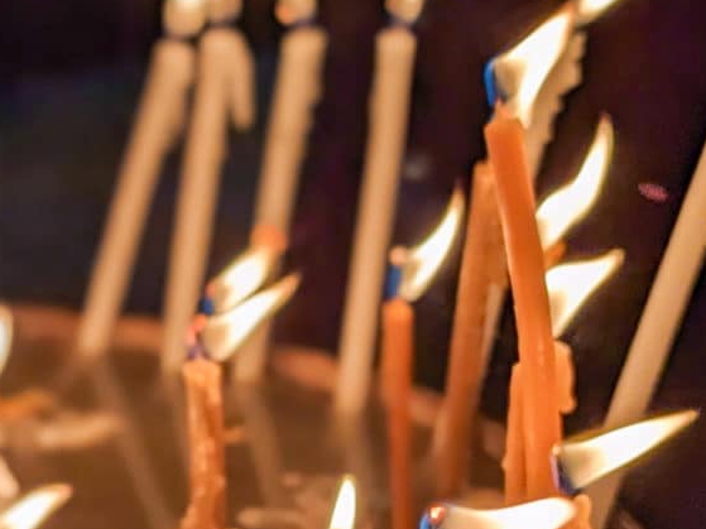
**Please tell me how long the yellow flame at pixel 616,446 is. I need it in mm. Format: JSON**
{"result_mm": 27}

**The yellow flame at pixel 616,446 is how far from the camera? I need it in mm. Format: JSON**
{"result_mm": 430}

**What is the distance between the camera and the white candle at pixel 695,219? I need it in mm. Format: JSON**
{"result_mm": 517}

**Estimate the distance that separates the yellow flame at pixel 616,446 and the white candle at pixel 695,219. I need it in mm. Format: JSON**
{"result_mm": 102}

